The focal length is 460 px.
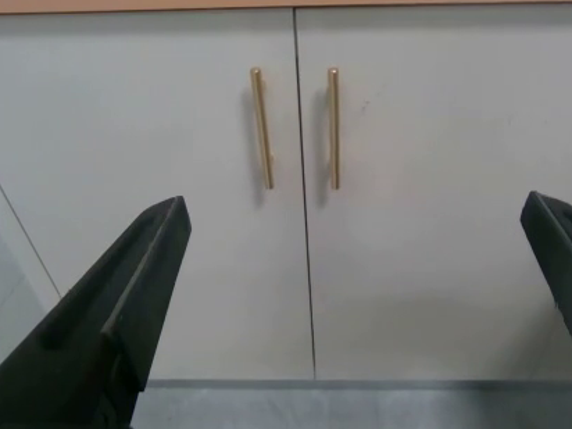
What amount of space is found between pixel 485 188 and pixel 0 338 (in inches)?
27.89

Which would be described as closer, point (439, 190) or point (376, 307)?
point (439, 190)

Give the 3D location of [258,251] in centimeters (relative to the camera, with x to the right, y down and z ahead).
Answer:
(-4.0, 5.5, 65.3)

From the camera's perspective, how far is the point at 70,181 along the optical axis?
60.4 centimetres

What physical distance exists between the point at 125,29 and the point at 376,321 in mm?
538

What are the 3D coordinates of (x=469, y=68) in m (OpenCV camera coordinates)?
(0.196, -0.156, 0.472)

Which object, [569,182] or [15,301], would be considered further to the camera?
[15,301]

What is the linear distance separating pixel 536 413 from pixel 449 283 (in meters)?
0.423

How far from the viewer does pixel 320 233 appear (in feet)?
2.050

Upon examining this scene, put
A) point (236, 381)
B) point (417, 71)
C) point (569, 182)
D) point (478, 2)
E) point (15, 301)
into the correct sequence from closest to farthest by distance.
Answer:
point (478, 2), point (417, 71), point (569, 182), point (15, 301), point (236, 381)

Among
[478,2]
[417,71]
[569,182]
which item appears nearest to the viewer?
[478,2]

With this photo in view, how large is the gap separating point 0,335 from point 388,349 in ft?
1.966

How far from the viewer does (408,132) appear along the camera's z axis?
523 millimetres

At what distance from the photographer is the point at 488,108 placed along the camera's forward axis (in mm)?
497

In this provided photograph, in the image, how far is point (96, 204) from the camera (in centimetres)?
62.4

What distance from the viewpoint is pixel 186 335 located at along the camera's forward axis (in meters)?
0.777

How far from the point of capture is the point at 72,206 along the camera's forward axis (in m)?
0.629

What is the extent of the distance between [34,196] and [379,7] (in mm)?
498

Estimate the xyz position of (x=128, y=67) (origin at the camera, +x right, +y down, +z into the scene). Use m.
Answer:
(-0.171, -0.159, 0.507)

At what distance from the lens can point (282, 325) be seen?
2.452 ft

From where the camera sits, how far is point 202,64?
0.497 meters

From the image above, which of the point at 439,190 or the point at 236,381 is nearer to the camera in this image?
the point at 439,190

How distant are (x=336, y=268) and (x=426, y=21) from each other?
35.4 centimetres
